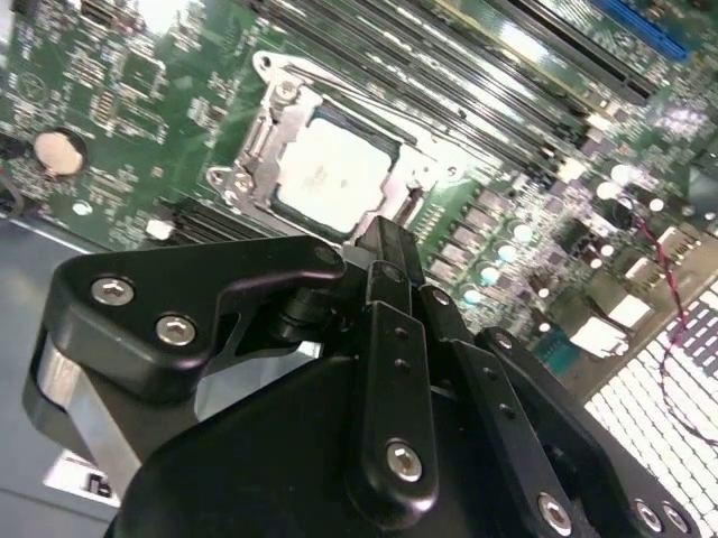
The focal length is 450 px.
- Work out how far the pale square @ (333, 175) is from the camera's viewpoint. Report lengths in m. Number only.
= 0.202
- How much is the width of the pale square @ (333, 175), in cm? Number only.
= 4.9
